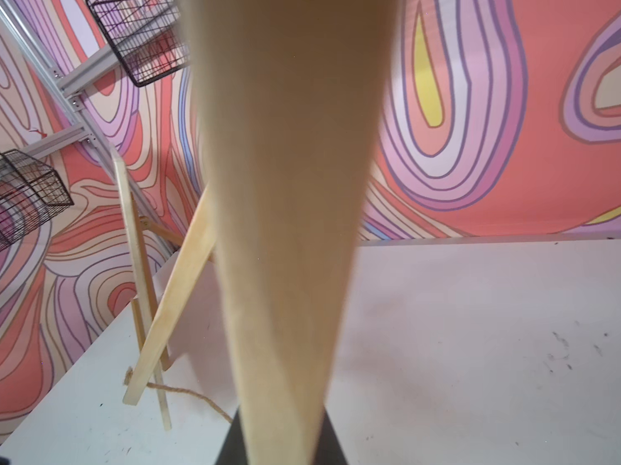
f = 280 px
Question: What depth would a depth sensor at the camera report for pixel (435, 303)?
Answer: 41.7 cm.

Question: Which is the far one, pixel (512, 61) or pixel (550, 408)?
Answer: Pixel (512, 61).

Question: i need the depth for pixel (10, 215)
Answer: 50.7 cm.

